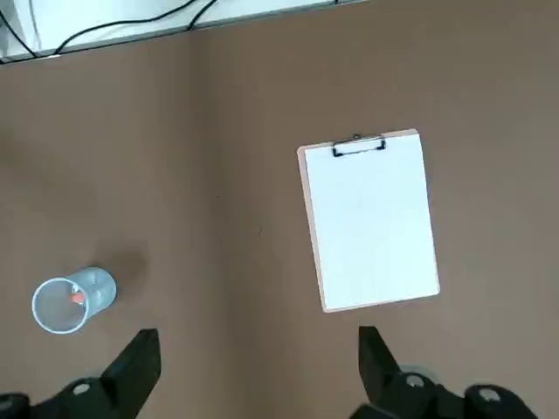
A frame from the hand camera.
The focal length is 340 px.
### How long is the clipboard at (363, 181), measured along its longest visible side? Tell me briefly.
Judging from the image, the clipboard at (363, 181) is about 31.5cm long.

